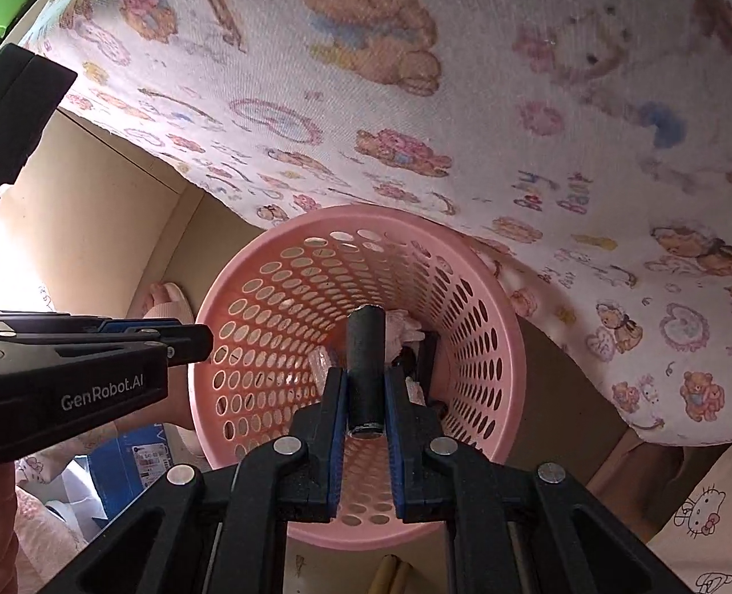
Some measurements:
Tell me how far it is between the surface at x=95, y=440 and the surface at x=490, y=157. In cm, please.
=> I'd say 41 cm.
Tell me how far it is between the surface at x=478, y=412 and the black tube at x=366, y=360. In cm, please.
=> I'd say 18 cm.
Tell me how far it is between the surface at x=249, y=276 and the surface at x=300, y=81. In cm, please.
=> I'd say 21 cm.
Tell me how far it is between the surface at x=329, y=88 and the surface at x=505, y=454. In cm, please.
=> I'd say 21 cm.
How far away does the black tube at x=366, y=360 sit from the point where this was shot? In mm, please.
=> Somewhere near 121 mm.
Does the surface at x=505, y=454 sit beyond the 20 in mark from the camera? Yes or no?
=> No.
